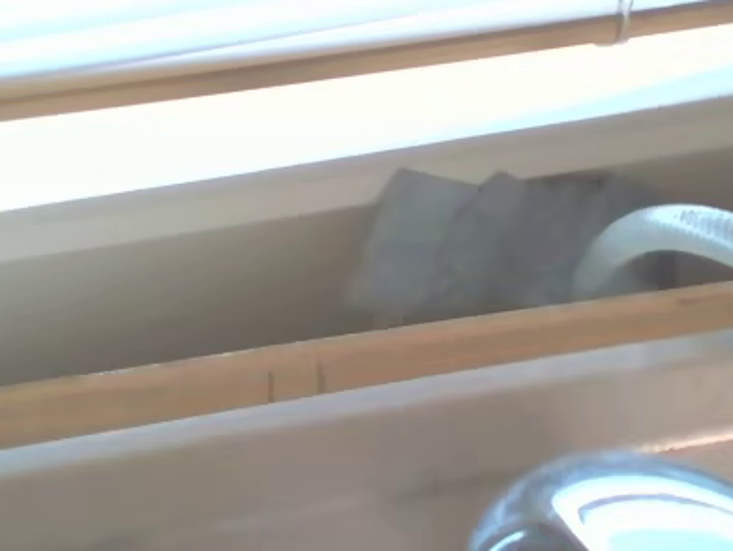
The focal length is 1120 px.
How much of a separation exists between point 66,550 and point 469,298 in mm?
349

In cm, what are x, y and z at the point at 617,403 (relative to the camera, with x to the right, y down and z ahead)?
(10.3, 5.3, 45.8)

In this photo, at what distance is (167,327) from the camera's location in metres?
0.83

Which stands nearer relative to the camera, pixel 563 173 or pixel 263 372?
pixel 263 372

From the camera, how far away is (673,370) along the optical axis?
46.1cm

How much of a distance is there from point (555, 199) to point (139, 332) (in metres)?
0.32

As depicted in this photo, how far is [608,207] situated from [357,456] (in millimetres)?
338

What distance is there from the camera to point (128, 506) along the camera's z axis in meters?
0.46

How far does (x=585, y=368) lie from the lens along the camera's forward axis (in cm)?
46.6

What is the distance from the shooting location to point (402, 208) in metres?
0.74

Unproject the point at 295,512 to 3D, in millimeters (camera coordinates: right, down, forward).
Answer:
(-28, 94, 454)

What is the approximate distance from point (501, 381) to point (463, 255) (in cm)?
27.8

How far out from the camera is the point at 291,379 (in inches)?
20.12

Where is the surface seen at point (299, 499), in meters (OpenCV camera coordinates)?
(-0.027, 0.089, 0.455)

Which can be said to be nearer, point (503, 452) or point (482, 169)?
point (503, 452)

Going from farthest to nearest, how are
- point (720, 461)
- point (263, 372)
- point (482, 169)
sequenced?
point (482, 169)
point (263, 372)
point (720, 461)

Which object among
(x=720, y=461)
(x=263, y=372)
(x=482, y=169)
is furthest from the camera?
(x=482, y=169)

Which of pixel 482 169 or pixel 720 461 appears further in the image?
pixel 482 169

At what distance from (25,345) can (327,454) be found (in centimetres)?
44.4

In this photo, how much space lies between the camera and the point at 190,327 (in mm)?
838

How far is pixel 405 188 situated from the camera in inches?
29.14

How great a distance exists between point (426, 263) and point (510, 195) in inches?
2.83

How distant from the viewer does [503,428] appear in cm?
45.8
